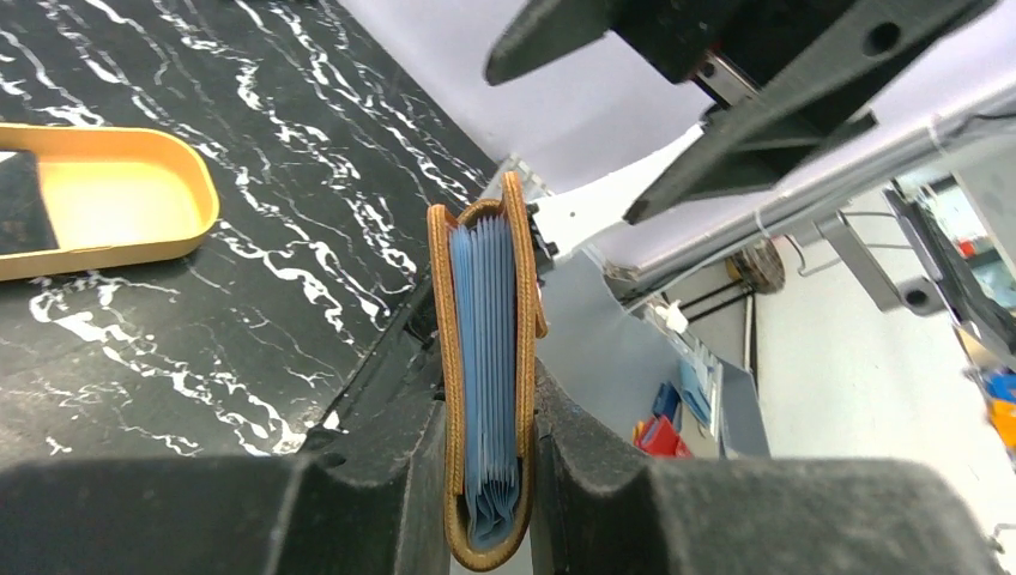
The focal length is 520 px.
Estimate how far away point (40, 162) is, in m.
0.385
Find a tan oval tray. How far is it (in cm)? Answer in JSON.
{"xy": [125, 180], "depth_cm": 42.3}
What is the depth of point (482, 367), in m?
0.101
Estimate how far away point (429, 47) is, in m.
0.733
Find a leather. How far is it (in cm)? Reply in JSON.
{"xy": [534, 324], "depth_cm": 10.1}
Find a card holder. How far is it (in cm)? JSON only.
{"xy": [491, 324], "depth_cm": 10.1}
